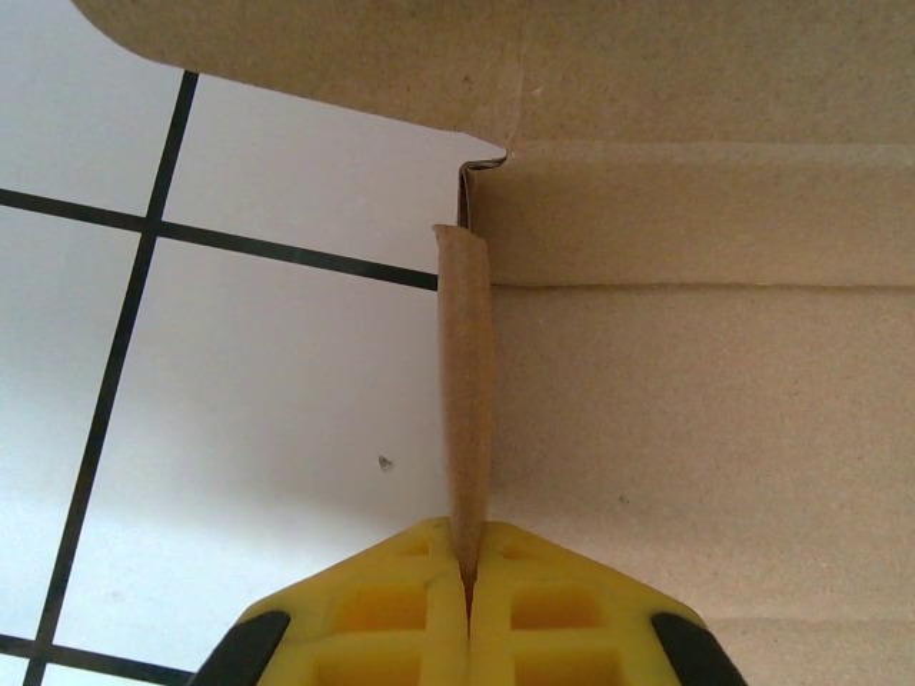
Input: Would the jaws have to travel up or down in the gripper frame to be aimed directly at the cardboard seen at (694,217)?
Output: up
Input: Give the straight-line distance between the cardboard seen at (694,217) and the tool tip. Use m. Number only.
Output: 0.088
